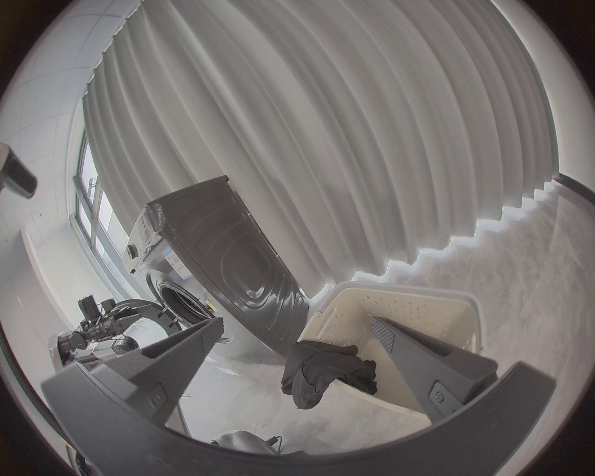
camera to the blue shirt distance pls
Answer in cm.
I can't tell, because I don't see any blue shirt.
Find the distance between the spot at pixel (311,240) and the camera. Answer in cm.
About 76.2 cm.
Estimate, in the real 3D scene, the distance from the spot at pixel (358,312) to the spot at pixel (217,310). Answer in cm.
About 46.7 cm.
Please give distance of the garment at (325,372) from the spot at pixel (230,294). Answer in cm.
About 35.9 cm.
